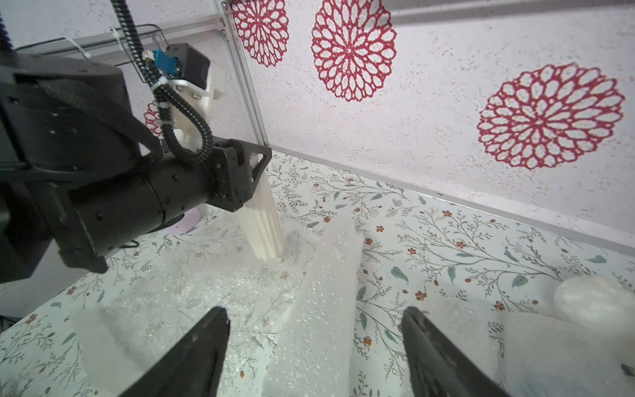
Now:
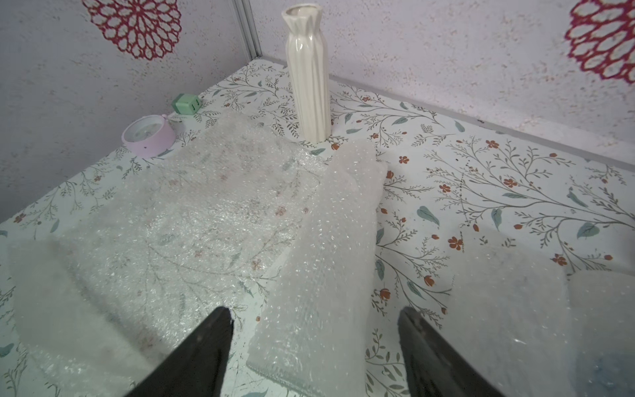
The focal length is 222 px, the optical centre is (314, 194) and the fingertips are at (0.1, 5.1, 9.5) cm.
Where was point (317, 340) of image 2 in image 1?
[311, 369]
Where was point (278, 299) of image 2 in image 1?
[284, 343]
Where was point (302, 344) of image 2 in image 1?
[301, 372]
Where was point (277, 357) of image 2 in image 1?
[284, 382]
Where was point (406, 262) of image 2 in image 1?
[383, 313]
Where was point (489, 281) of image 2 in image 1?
[446, 326]
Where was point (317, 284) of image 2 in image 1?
[311, 329]
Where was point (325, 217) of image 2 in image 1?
[317, 279]
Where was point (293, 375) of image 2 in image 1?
[295, 394]
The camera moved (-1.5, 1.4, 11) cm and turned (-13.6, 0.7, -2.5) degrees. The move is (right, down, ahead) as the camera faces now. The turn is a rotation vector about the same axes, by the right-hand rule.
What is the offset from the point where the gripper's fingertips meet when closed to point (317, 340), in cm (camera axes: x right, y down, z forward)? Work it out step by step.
Match in image 1: (311, 369)
Lens distortion: small, but non-square pixels can throw off triangulation
Estimated depth ≈ 16.8 cm
Right of the camera ≈ 0.2 cm
Down from the camera ≈ 10.3 cm
From the fingertips = (right, down, depth) - fingertips = (0.2, 10.3, 16.8) - (0.1, 5.1, 9.5) = (0.1, 5.2, 7.3) cm
Would closing now pinch that exact spot? no
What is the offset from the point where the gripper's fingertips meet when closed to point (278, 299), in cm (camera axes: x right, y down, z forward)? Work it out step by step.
Match in image 1: (284, 343)
Lens distortion: small, but non-square pixels can throw off triangulation
Estimated depth ≈ 19.2 cm
Right of the camera ≈ -3.2 cm
Down from the camera ≈ 8.5 cm
From the fingertips = (right, down, depth) - fingertips = (-3.2, 8.5, 19.2) - (0.1, 5.1, 9.5) = (-3.3, 3.4, 9.7) cm
Would closing now pinch that exact spot? no
